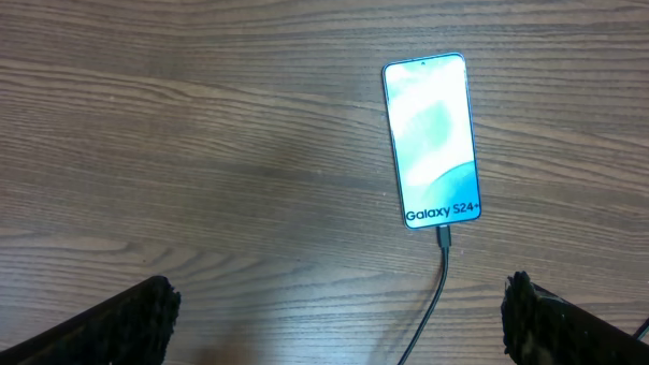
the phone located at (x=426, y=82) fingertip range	264 mm
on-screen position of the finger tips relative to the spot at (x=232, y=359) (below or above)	above
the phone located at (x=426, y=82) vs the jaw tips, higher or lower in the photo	higher
